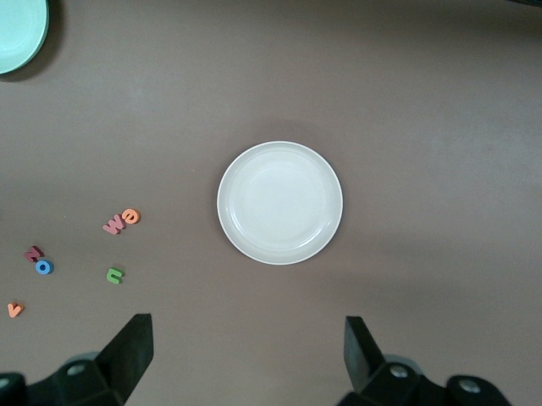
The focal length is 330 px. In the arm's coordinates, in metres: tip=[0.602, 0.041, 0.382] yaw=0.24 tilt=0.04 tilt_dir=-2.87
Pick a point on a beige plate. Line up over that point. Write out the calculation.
Beige plate: at (279, 204)
Spot straight below the gripper: (272, 213)
Offset right in the image ≈ 0.012 m
Offset up in the image ≈ 0.016 m
Image right, in the arm's axes = (cos(yaw), sin(yaw)) = (cos(0.24), sin(0.24)) = (0.971, 0.238)
Image up, in the arm's axes = (-sin(yaw), cos(yaw)) = (-0.238, 0.971)
Move = offset right · image right + offset up · image up = 0.012 · (0.971, 0.238) + 0.016 · (-0.238, 0.971) = (0.008, 0.018) m
Goal = tip + move = (0.602, 0.041) + (0.008, 0.018) = (0.610, 0.059) m
Length of the move = √(0.008² + 0.018²) = 0.01970 m
Lined up before the move (within 0.02 m)? 0.01970 < 0.02, so yes
